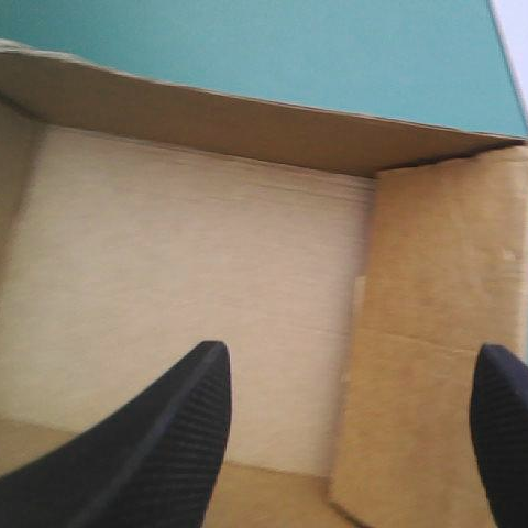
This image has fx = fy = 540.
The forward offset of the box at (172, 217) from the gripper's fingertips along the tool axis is 206 mm.
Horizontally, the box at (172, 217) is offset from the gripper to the left.
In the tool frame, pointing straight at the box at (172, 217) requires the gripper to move down.
